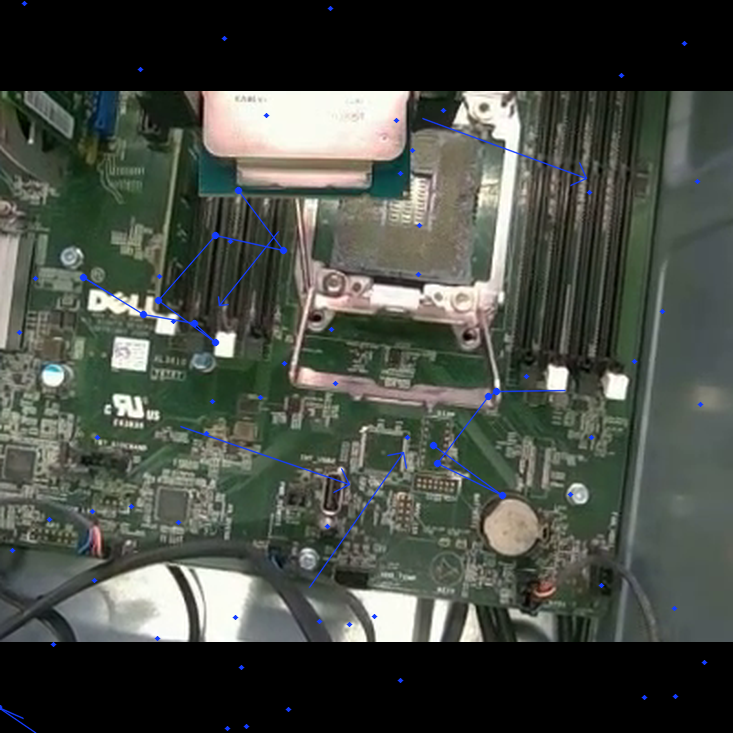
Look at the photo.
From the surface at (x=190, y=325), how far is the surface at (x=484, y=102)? 13.5 cm
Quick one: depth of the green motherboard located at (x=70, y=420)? 26.3 cm
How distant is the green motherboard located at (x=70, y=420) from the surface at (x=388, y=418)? 11.8 cm
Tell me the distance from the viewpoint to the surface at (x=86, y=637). 27.4 cm
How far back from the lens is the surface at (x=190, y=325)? 25.5 cm
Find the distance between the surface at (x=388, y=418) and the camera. 26.6 cm
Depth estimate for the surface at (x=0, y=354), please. 26.3 cm
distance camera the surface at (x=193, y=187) 25.6 cm
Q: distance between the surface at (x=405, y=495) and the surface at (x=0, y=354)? 15.9 cm
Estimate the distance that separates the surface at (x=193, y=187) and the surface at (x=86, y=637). 17.7 cm
